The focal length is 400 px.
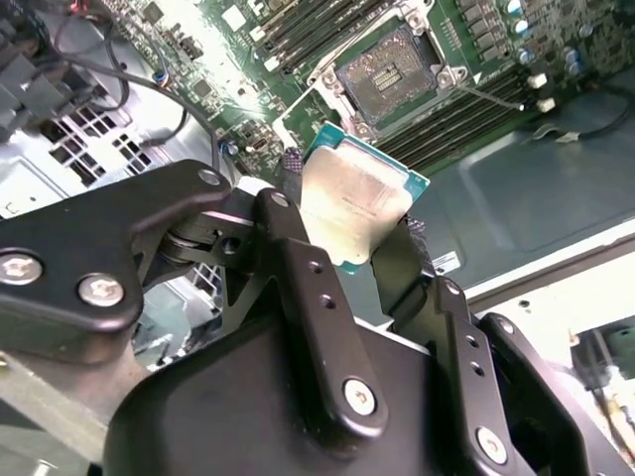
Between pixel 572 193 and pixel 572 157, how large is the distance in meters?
0.038

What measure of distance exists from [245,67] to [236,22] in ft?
0.101

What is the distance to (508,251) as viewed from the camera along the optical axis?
227 mm

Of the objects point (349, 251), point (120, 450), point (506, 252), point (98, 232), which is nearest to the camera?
point (120, 450)

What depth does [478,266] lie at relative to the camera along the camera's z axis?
0.761ft

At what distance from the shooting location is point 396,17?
26.8cm

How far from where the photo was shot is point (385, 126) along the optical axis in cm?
31.1

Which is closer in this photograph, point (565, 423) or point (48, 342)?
point (48, 342)

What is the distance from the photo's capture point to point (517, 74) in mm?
283

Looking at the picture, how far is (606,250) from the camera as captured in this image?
19.1 cm

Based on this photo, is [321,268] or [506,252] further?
[506,252]

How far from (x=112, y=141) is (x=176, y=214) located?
0.274 m

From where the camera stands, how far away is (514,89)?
0.289 m

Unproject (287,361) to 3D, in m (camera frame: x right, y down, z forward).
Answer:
(-0.005, 0.023, 0.071)

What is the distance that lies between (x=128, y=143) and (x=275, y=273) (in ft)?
0.987

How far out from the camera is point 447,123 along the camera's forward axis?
0.306 metres

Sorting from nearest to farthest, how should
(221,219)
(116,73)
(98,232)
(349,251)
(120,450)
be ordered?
(120,450) < (98,232) < (221,219) < (349,251) < (116,73)

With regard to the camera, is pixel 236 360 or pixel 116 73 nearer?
pixel 236 360

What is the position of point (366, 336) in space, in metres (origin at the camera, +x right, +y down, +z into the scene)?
(0.011, 0.022, 0.086)

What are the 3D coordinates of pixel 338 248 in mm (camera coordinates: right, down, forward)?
(9, 5, 156)

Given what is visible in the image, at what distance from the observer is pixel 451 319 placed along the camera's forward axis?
9.9cm

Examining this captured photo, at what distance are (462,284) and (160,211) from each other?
0.187 metres

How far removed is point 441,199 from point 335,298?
0.805 feet
